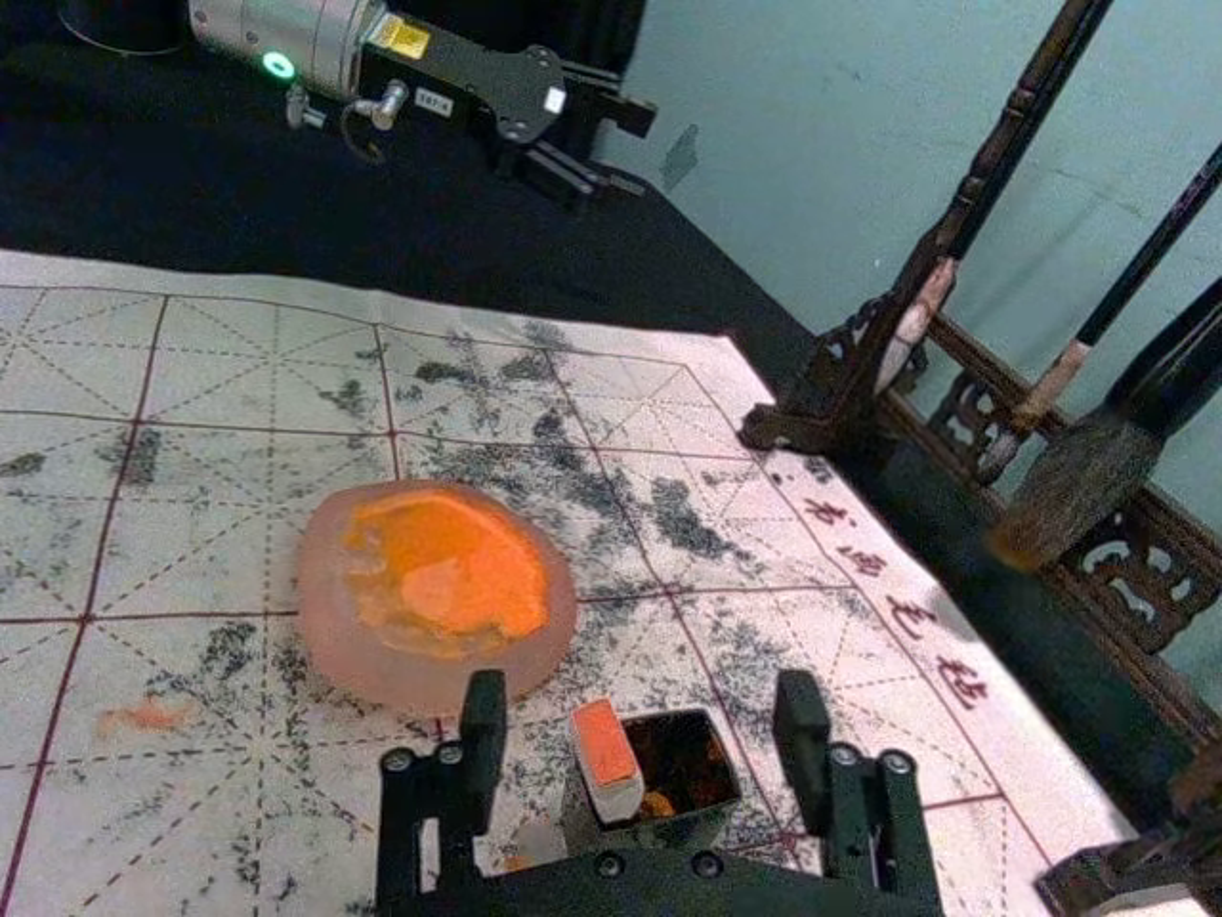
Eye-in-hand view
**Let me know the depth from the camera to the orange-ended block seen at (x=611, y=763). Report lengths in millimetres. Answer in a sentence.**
From the lens, the orange-ended block seen at (x=611, y=763) is about 152 mm away.

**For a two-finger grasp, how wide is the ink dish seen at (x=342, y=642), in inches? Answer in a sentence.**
The ink dish seen at (x=342, y=642) is approximately 3.6 in in width.

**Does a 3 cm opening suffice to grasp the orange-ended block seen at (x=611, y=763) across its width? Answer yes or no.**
yes

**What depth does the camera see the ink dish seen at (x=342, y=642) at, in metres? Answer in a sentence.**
The z-distance from the camera to the ink dish seen at (x=342, y=642) is 0.225 m.

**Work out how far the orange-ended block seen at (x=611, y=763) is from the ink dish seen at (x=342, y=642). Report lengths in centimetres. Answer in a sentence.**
A straight line from the orange-ended block seen at (x=611, y=763) to the ink dish seen at (x=342, y=642) would be 10.9 cm long.

